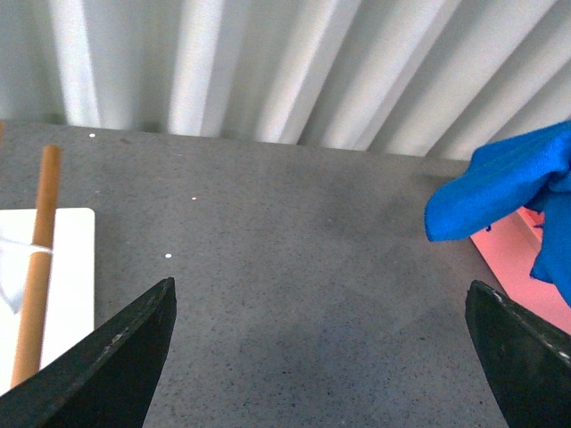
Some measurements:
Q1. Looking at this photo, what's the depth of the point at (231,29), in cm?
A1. about 46.0 cm

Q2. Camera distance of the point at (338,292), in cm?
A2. about 47.1 cm

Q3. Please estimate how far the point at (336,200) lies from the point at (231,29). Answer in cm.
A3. about 29.4 cm

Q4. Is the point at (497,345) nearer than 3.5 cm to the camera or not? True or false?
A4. false

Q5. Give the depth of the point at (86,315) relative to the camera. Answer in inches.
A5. about 13.7 in

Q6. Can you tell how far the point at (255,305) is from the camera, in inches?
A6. about 16.5 in

